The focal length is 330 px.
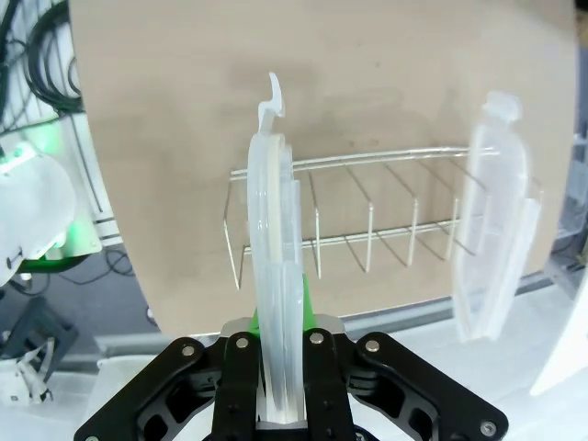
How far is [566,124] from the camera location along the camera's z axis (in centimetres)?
33.0

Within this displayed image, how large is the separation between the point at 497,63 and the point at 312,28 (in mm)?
209

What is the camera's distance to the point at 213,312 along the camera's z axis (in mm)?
402

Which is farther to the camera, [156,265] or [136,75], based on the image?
[156,265]

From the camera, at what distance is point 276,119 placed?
308 millimetres

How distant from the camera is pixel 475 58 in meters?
0.291

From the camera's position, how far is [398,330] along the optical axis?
67.50 inches

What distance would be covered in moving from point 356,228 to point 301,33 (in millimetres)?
212

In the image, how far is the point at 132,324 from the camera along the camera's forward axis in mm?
1592

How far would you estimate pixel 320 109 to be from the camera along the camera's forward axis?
1.008 ft

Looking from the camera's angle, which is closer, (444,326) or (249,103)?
(249,103)

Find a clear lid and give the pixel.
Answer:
(270, 210)

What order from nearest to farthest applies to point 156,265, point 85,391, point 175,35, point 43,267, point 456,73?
point 175,35 → point 456,73 → point 156,265 → point 43,267 → point 85,391

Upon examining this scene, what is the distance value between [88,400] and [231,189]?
1858 millimetres

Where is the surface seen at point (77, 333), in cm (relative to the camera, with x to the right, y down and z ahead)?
(-128.8, 62.4, 158.9)

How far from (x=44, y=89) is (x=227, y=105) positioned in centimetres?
33.2

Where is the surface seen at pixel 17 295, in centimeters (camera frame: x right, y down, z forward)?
(-160.7, 39.6, 140.3)

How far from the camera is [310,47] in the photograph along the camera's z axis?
0.916 ft
